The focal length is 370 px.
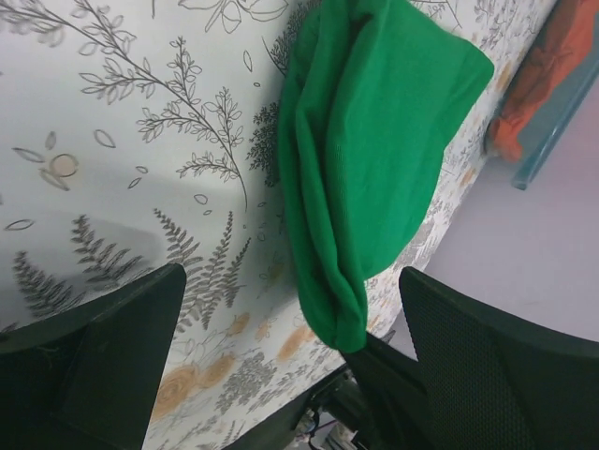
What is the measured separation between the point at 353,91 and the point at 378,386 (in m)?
0.157

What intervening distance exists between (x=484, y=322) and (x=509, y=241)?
2.390 ft

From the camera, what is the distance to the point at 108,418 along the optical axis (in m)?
0.091

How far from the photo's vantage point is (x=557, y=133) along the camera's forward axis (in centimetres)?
67.2

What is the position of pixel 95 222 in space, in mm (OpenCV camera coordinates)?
(-67, -2, 125)

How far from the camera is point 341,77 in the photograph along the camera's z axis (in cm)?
14.3

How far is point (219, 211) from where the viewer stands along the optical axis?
0.172 meters

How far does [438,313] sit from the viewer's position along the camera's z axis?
10.9 cm

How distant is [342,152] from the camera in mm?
155

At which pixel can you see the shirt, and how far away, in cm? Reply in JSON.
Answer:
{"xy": [374, 159], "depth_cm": 21.7}

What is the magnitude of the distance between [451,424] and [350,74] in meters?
0.122

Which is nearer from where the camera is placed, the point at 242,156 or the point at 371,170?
the point at 242,156

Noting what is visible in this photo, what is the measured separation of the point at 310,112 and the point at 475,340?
0.100m

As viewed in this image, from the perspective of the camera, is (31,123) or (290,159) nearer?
(31,123)

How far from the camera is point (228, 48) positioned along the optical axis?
132 millimetres

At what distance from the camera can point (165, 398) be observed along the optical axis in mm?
215

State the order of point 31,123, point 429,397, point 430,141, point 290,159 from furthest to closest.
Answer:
point 430,141 > point 290,159 > point 429,397 > point 31,123

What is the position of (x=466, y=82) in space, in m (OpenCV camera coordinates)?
(0.134, -0.113, 0.280)
